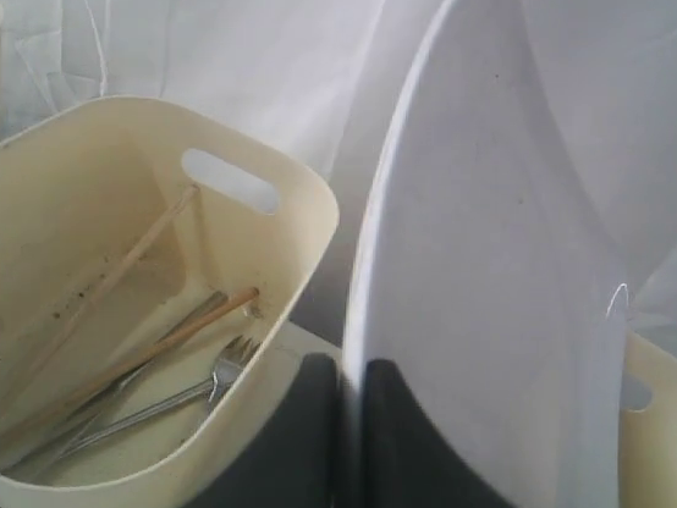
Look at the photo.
The range from the camera to pixel column 254, row 349 is 0.46 metres.
The distance between the lens and the steel fork seen at column 193, row 390 is 0.42 metres.
The distance between the camera and the triangle bin seen at column 72, row 191 comes out to 0.39 metres.
